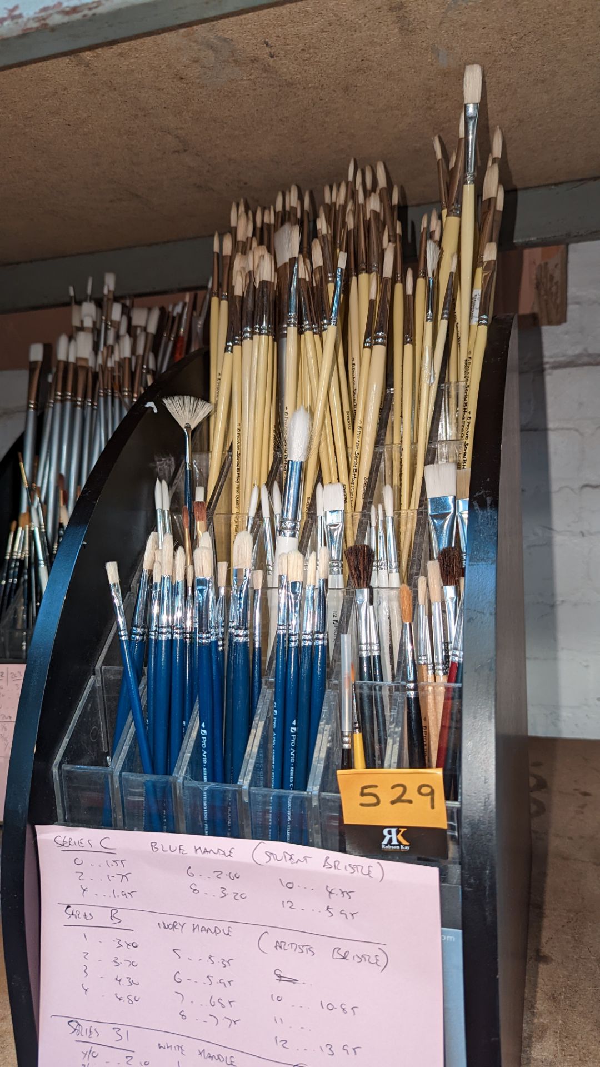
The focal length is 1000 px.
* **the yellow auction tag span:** 49 mm.
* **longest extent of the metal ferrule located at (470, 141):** 49 mm.
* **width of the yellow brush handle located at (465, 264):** 7 mm.
